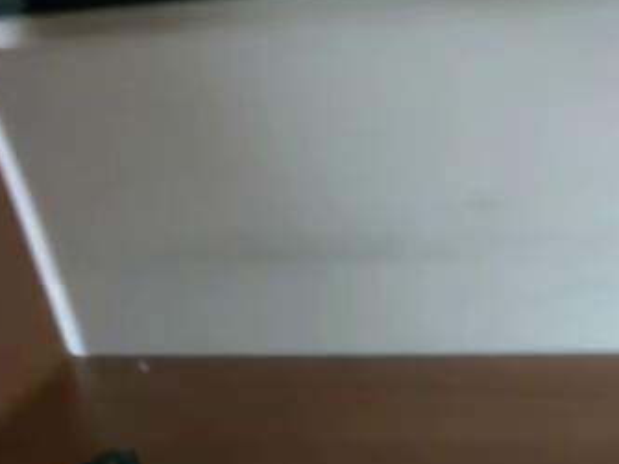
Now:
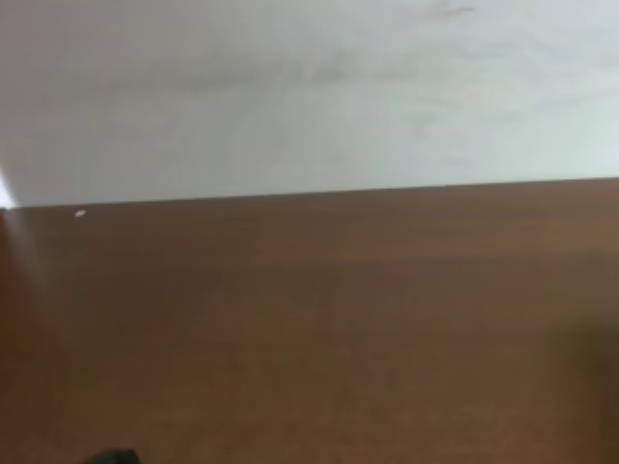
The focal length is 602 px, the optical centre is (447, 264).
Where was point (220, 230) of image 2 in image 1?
[270, 392]
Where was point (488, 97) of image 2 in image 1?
[521, 277]
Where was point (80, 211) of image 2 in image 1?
[142, 363]
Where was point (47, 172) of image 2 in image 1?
[115, 324]
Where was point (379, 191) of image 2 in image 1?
[417, 355]
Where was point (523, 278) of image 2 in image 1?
out of view
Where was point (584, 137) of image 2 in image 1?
[610, 315]
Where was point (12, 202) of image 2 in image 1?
[82, 349]
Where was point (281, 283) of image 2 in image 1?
[327, 460]
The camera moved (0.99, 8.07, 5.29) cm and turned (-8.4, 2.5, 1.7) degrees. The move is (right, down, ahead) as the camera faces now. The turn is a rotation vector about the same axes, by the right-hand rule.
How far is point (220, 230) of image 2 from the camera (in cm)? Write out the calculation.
In image 1: (270, 392)
Lens distortion: small
Corrected for the turn = (270, 392) rotated by (8.4, -2.5, -1.7) degrees = (248, 309)
Parallax in y = 309 - 230 = 79 px
Pixels from centre = 309 - 264 = 45 px
Depth = (focal length * move down - pixels from centre * move ahead) / parallax = (602 * 8.07 - 45 * 5.29) / 79 = (4858.14 - 238.05) / 79 = 4620.09 / 79 = 58.5 cm
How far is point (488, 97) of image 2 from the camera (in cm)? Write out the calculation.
In image 1: (521, 277)
Lens distortion: small
Corrected for the turn = (521, 277) rotated by (8.4, -2.5, -1.7) degrees = (494, 187)
Parallax in y = 187 - 97 = 90 px
Pixels from centre = 187 - 264 = -77 px
Depth = (focal length * move down - pixels from centre * move ahead) / parallax = (602 * 8.07 - (-77) * 5.29) / 90 = (4858.14 - (-407.33)) / 90 = 5265.47 / 90 = 58.5 cm
